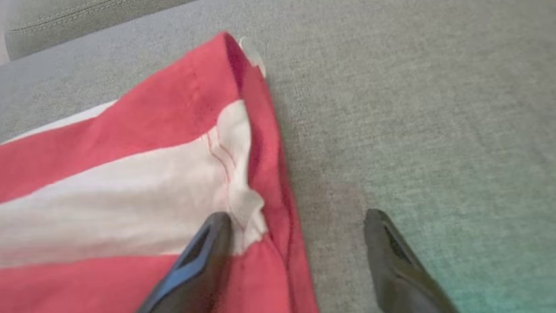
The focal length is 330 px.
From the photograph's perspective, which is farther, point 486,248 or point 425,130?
point 425,130

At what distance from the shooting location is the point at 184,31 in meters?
0.195

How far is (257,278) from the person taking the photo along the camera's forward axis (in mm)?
89

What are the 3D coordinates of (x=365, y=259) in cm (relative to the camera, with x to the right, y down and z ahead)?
(2.5, 2.9, 9.1)

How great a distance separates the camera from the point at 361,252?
0.302 feet

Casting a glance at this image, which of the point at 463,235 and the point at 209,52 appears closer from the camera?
the point at 463,235

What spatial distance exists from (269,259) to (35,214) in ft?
0.252

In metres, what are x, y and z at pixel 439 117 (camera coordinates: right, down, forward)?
(0.056, -0.014, 0.115)

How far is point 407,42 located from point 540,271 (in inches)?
3.99

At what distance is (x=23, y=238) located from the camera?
4.09 inches

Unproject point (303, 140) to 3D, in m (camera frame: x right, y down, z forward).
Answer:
(0.009, -0.005, 0.121)

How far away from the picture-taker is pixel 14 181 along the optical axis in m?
0.127

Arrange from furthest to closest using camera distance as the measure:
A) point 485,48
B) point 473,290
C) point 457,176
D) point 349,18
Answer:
1. point 349,18
2. point 485,48
3. point 457,176
4. point 473,290

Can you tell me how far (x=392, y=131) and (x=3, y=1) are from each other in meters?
1.939

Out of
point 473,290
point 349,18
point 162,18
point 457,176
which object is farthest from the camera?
point 162,18

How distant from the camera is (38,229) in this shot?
104 millimetres

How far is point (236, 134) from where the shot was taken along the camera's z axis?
4.15 inches

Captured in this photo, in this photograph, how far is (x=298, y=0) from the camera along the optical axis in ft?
0.622

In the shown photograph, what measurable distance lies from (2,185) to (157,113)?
2.66 inches

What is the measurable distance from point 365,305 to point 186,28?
175 mm

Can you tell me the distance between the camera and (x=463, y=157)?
104mm

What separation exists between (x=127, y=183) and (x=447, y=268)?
0.326 ft

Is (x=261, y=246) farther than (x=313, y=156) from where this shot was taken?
No
